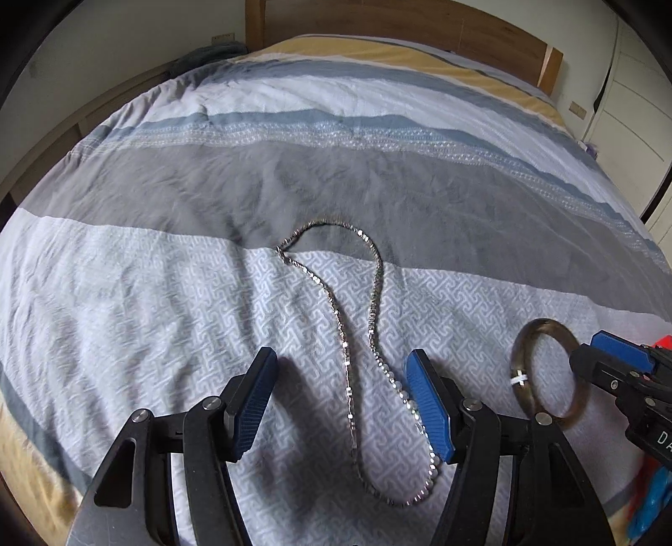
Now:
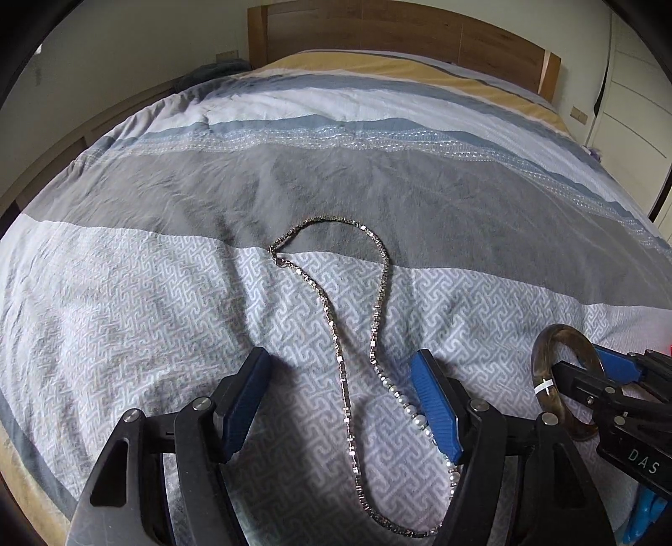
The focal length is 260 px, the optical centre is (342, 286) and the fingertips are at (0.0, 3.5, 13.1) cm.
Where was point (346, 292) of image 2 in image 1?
[344, 285]
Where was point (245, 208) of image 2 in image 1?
[251, 208]
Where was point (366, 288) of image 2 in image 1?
[363, 282]
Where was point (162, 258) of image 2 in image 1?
[175, 259]
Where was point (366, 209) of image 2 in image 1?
[363, 214]
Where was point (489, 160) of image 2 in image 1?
[481, 163]
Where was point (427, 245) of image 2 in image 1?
[417, 249]
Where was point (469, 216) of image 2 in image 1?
[457, 221]
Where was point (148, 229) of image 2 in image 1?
[158, 229]
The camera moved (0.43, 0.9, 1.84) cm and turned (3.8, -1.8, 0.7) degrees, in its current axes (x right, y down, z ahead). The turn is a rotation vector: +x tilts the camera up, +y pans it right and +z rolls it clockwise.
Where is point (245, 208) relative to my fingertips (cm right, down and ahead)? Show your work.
In image 1: (251, 208)
Lens distortion: small
Without the rotation = (251, 208) rotated by (-3.8, 1.8, -0.7) degrees = (261, 228)
Shift in y = 228 - 208 = 20 px
Pixels from centre = 228 - 286 = -58 px
Depth = (focal length * move down - pixels from centre * move ahead) / shift = (260 * 0.9 - (-58) * 1.84) / 20 = (234 - (-106.72)) / 20 = 340.72 / 20 = 17.0 cm
Right of the camera ~ -6.9 cm
Down from the camera ~ -5.5 cm
Offset = (right, down, depth) - fingertips = (-6.9, -5.5, 17.0) - (0.0, 3.5, 13.1) = (-6.9, -9.0, 3.9) cm
Between the fingers? no
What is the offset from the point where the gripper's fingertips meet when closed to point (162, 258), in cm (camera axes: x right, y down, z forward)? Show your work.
In image 1: (175, 259)
Lens distortion: too large to triangulate
Estimated depth ~ 13.0 cm
Right of the camera ~ -11.0 cm
Down from the camera ~ -1.7 cm
Offset = (right, down, depth) - fingertips = (-11.0, -1.7, 13.0) - (0.0, 3.5, 13.1) = (-11.0, -5.2, -0.1) cm
Between the fingers? no
